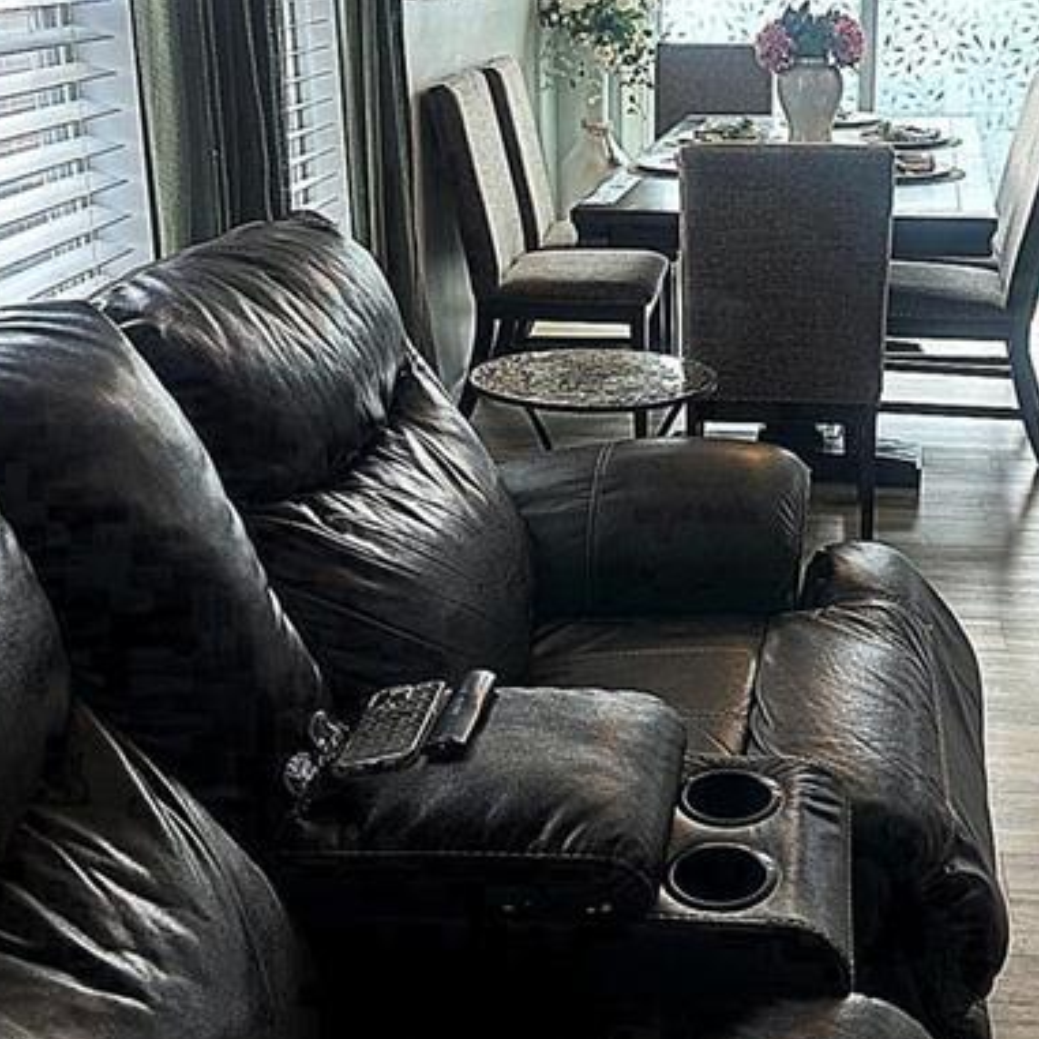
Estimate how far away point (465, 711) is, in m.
1.580
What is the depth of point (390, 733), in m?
1.570
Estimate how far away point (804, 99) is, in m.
4.125
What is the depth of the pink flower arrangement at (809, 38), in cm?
404.7
